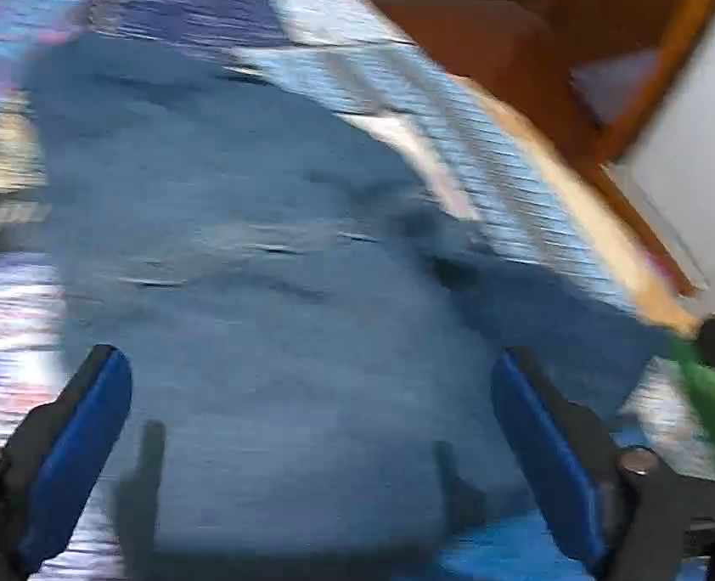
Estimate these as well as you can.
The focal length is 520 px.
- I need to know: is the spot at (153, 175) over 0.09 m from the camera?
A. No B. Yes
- B
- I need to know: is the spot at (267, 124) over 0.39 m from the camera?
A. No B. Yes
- A
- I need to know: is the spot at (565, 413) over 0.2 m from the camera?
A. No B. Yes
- A
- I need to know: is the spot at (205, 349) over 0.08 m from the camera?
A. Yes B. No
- A
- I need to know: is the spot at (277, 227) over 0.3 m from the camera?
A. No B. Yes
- A
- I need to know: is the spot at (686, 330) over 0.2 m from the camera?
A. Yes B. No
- A
